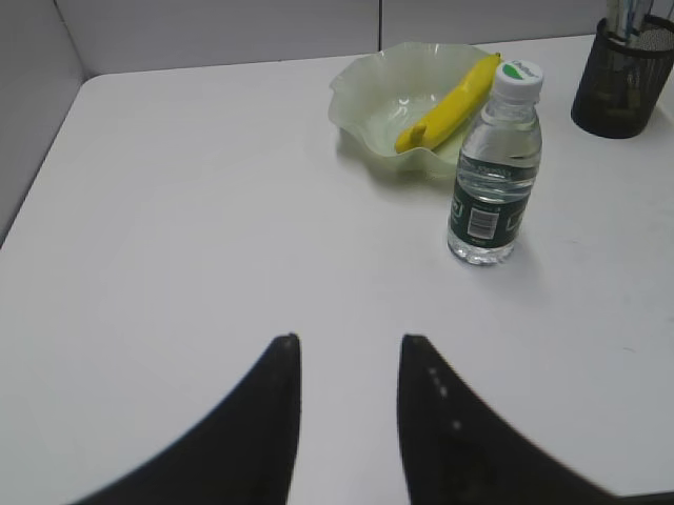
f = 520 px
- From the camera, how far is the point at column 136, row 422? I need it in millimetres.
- 365 mm
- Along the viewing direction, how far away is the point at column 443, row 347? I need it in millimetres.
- 393 mm
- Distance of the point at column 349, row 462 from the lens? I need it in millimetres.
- 340 mm
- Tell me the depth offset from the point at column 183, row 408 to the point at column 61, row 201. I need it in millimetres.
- 158 mm
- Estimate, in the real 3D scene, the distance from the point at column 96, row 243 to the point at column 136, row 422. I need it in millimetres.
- 191 mm
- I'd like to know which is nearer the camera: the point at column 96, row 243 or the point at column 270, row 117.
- The point at column 96, row 243
